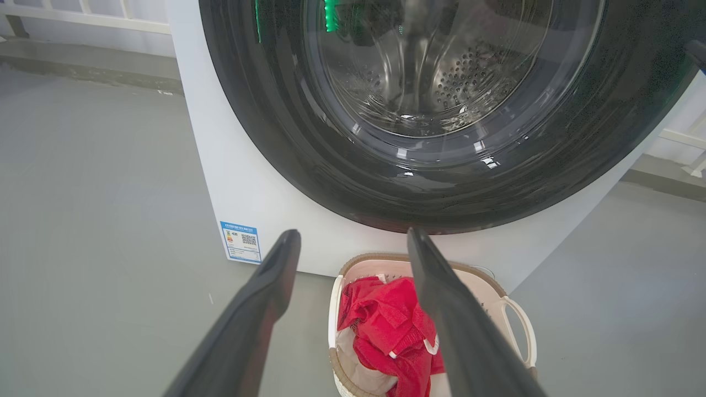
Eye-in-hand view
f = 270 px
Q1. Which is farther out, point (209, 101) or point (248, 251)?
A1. point (248, 251)

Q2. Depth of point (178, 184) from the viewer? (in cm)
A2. 67.9

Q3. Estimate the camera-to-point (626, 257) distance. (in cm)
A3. 87.3

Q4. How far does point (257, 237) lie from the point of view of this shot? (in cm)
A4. 49.3

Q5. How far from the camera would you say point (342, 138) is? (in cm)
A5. 36.5

